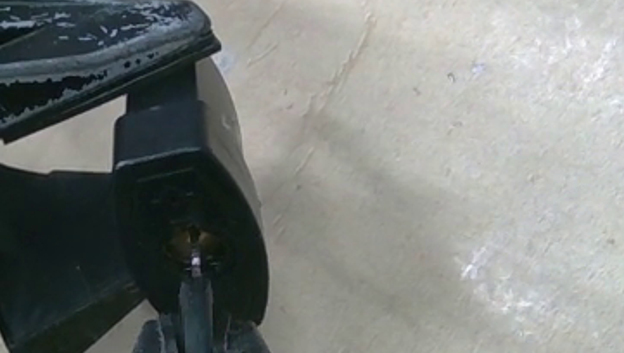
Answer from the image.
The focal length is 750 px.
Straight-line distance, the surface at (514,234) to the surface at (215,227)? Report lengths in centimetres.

9.5 centimetres.

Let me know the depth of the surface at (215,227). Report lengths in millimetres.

152 millimetres.

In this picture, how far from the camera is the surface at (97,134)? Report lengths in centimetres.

30.0 centimetres.

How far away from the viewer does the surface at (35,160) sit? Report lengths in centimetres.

31.3 centimetres.

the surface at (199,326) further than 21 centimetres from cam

No.

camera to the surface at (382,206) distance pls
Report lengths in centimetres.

23.2 centimetres.

